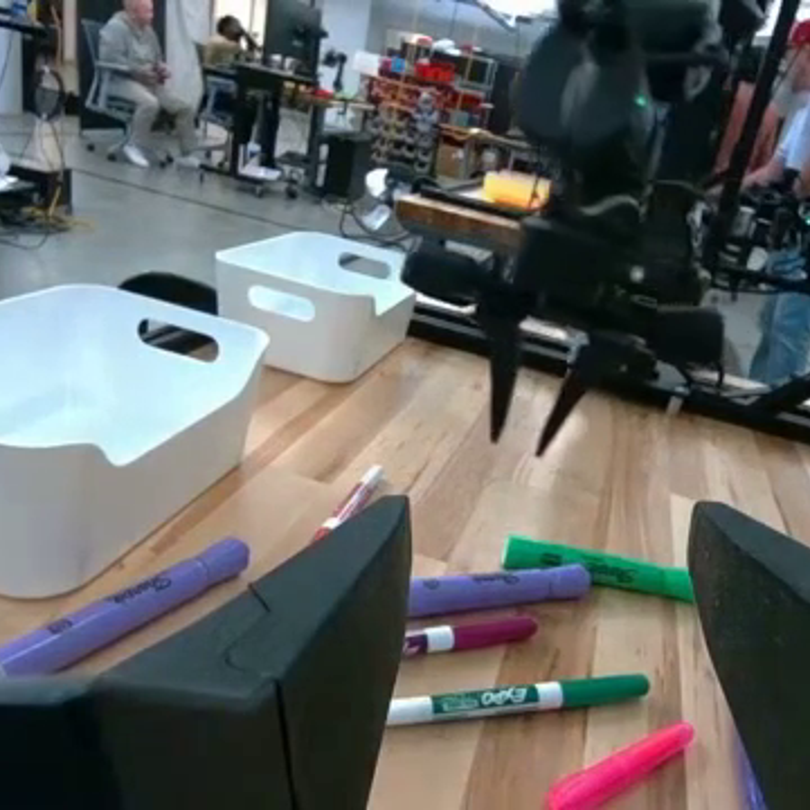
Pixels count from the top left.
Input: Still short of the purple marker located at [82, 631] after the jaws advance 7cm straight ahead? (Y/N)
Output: Y.
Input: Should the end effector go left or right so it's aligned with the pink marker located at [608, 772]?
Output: right
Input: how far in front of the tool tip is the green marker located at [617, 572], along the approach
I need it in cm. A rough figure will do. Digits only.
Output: 27
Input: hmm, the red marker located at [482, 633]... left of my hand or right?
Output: left
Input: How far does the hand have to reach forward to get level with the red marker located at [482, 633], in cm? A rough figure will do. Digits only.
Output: 20
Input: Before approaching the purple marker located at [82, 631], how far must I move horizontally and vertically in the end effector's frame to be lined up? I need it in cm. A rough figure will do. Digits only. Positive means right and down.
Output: [-18, +13]
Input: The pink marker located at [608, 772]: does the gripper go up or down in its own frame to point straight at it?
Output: down
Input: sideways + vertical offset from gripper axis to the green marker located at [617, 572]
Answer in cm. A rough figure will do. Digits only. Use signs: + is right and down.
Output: [+6, +18]
